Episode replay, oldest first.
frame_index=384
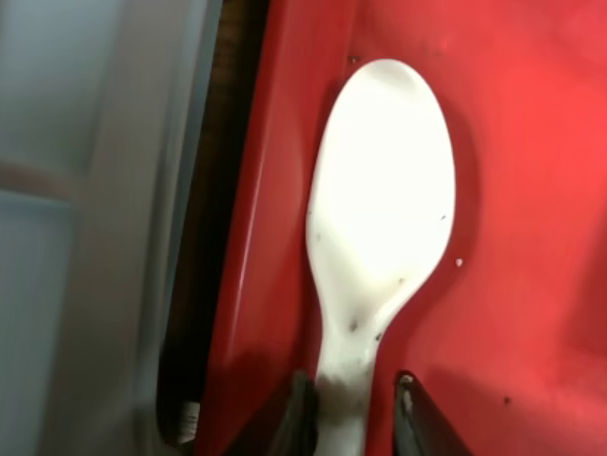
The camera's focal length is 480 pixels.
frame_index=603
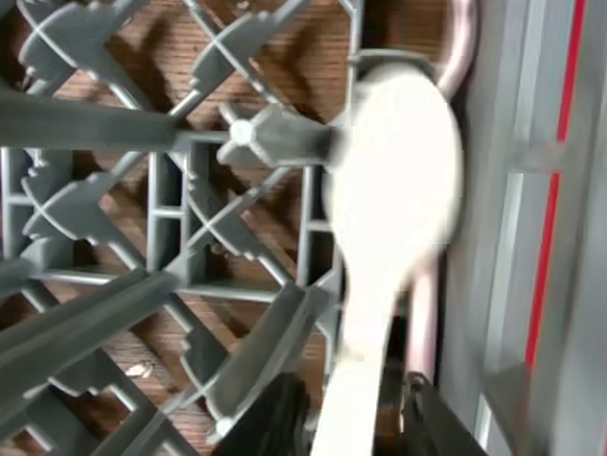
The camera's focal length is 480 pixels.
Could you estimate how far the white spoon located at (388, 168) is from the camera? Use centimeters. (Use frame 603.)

approx. 13.3 centimeters

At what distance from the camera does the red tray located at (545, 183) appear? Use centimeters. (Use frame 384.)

approx. 9.7 centimeters

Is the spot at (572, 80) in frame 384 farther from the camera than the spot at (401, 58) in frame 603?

no

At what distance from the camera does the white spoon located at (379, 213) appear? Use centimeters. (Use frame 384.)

approx. 9.9 centimeters

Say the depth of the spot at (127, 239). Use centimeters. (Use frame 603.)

approx. 17.3 centimeters

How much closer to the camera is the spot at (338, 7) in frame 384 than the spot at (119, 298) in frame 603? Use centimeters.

3.0 centimeters

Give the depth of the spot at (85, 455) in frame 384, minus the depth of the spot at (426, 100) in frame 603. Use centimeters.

-5.1 centimeters

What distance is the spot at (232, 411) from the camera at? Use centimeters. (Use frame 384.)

approx. 10.1 centimeters

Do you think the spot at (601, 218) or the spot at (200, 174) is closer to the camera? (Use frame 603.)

the spot at (601, 218)

